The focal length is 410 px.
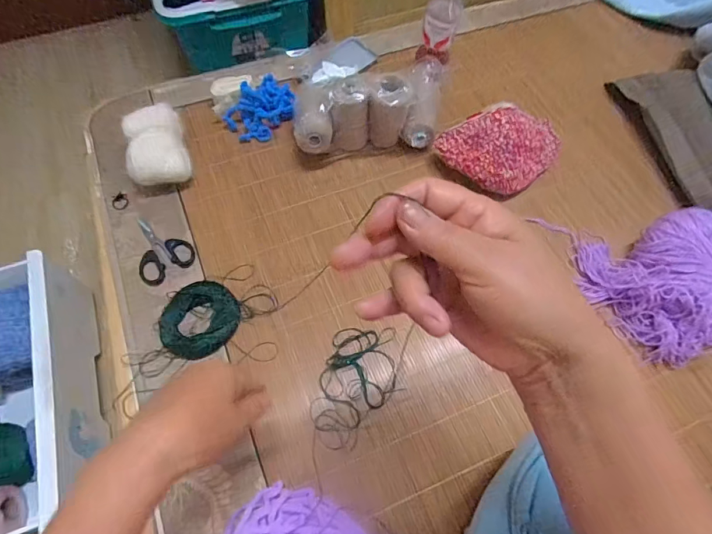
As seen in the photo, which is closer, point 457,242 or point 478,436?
point 457,242

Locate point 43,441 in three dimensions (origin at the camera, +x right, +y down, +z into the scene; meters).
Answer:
(-0.566, 0.316, 0.734)

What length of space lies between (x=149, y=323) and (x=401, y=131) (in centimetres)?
46.5

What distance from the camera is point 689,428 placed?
0.49 metres

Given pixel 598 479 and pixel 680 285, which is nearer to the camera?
pixel 598 479

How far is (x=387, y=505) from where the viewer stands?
453 mm

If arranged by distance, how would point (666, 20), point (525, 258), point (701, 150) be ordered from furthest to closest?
point (666, 20) → point (701, 150) → point (525, 258)

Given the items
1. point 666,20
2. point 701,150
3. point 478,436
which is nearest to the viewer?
point 478,436

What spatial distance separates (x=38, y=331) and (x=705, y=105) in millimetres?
1258

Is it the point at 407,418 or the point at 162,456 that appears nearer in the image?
the point at 162,456

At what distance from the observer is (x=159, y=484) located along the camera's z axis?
0.23 m

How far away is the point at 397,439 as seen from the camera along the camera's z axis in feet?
1.59

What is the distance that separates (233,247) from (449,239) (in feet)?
1.46

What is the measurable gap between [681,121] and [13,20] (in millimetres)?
1924

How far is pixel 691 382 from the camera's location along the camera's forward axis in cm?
51.6

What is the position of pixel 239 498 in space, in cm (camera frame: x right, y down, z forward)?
(-13.1, 26.1, 45.7)

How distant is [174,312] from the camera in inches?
21.04

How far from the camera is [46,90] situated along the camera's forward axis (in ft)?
4.86

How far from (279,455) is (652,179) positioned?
0.71m

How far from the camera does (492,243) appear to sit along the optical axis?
210 millimetres

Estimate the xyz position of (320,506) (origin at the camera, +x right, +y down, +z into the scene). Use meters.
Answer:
(-0.038, 0.258, 0.437)

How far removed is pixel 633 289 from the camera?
0.53 m

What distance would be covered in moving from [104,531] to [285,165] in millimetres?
550
